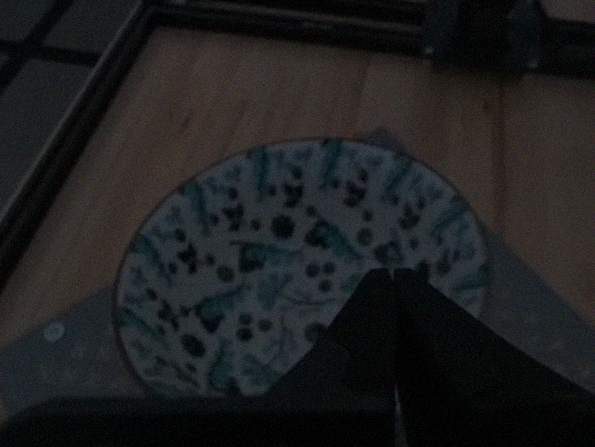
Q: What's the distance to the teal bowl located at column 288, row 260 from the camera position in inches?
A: 8.3 in
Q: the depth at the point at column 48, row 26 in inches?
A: 79.5 in
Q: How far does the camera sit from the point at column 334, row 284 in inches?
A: 8.3 in
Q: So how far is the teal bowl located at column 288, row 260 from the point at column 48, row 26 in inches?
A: 85.2 in
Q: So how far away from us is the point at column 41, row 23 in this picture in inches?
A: 79.9 in
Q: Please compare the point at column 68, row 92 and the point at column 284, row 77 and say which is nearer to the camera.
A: the point at column 284, row 77
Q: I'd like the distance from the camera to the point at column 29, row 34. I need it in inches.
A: 78.6 in
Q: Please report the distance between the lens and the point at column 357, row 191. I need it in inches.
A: 8.0 in
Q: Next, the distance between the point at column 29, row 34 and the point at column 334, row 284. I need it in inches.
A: 85.4 in
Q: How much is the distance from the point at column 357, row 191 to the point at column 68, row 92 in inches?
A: 72.1 in
